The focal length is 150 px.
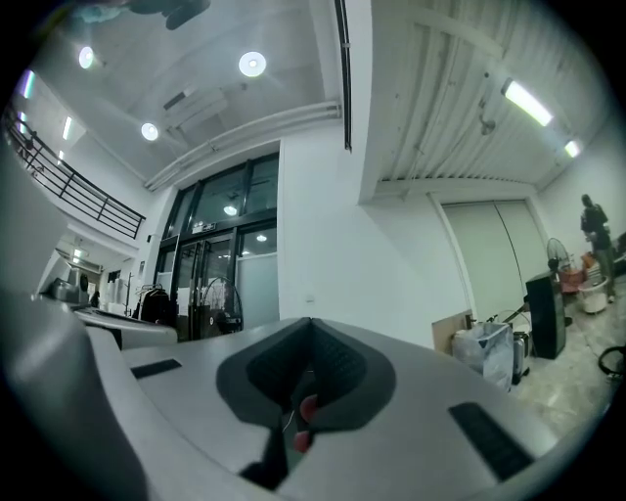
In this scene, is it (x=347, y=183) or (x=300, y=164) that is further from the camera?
(x=300, y=164)

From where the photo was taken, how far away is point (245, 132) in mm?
2735

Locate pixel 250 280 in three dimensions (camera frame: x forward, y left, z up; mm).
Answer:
(2188, 991, -494)

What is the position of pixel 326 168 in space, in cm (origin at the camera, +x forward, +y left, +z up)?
(225.0, -20.0, 131.8)

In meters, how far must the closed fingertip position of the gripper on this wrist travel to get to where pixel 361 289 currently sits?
1.603

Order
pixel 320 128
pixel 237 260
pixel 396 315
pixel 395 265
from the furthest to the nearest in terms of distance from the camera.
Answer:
pixel 320 128 → pixel 237 260 → pixel 395 265 → pixel 396 315

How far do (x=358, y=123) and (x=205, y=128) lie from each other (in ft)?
13.111

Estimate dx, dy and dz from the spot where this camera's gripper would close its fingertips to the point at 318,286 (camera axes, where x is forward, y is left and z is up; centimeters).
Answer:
(155.2, -5.6, -37.5)

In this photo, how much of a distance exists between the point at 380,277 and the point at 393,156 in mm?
1469

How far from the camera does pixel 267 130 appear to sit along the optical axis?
109.81 inches

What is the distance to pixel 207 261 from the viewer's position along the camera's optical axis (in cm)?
244.6

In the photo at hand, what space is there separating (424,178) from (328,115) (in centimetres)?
242.2

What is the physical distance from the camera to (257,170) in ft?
10.419

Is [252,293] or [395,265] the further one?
[252,293]

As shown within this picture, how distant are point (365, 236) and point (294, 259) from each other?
0.918m

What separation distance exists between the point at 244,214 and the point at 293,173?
1.194 meters

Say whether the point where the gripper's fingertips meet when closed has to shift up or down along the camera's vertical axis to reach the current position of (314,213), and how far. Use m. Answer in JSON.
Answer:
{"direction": "up", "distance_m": 0.533}

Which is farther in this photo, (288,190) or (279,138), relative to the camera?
(279,138)

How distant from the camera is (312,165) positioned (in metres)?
2.326

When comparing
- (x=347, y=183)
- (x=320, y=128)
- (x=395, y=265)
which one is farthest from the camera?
(x=320, y=128)

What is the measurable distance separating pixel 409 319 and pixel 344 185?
1.948 m

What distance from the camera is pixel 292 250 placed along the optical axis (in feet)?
6.084

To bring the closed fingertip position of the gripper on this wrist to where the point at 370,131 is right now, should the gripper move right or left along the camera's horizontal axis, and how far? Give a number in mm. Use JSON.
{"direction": "right", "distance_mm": 470}

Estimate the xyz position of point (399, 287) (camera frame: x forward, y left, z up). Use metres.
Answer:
(1.498, -0.960, -0.431)

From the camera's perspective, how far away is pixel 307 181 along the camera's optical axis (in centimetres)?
221.5

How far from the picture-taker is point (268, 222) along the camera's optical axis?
8.025 feet

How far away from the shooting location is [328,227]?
188.3 centimetres
